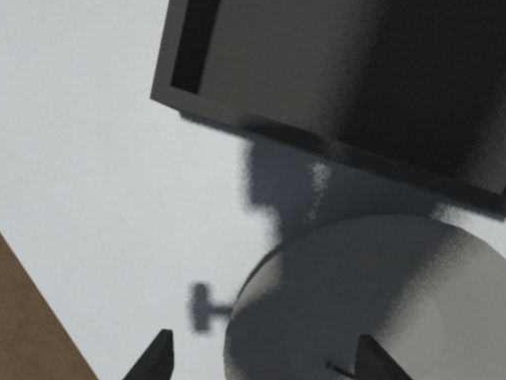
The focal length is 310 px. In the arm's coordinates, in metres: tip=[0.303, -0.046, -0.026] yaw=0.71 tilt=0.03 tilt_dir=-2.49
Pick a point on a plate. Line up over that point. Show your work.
Plate: at (390, 297)
Spot straight below the gripper: (263, 300)
Offset right in the picture ≈ 0.069 m
Offset up in the picture ≈ -0.001 m
Picture right, in the arm's axes = (cos(yaw), sin(yaw)) = (cos(0.71), sin(0.71)) = (0.758, 0.652)
Picture up, in the arm's axes = (-sin(yaw), cos(yaw)) = (-0.652, 0.758)
Move = offset right × picture right + offset up × picture up = 0.069 × (0.758, 0.652) + (-0.001) × (-0.652, 0.758) = (0.053, 0.044) m
Goal = tip + move = (0.303, -0.046) + (0.053, 0.044) = (0.356, -0.002) m
Length of the move = √(0.053² + 0.044²) = 0.069 m
Lined up before moving (within 0.02 m)? 0.069 ≥ 0.02, so no
